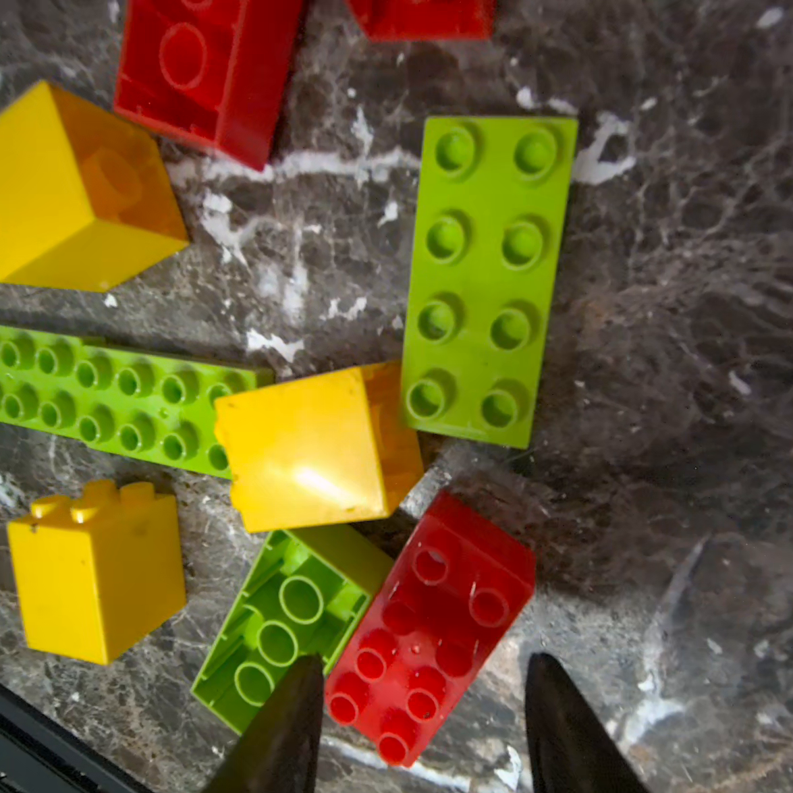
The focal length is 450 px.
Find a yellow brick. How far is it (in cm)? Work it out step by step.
Pixel: (320, 445)
Opposite edges: (303, 378), (335, 523)
Span in pixels = sqrt((335 - 303)^2 + (523 - 378)^2) = 148 px
True span ≈ 3.2 cm
Depth = focal length * true span / span in pixels = 450 * 3.2 / 148 = 9.7 cm
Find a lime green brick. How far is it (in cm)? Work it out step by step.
Pixel: (495, 164)
Opposite edges: (412, 266), (553, 284)
Span in pixels = sqrt((553 - 412)^2 + (284 - 266)^2) = 142 px
True span ≈ 3.1 cm
Depth = focal length * true span / span in pixels = 450 * 3.1 / 142 = 9.8 cm
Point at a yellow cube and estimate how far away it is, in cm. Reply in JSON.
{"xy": [63, 181], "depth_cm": 10.9}
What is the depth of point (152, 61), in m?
0.11
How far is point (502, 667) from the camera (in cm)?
13.5
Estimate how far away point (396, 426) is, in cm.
11.3
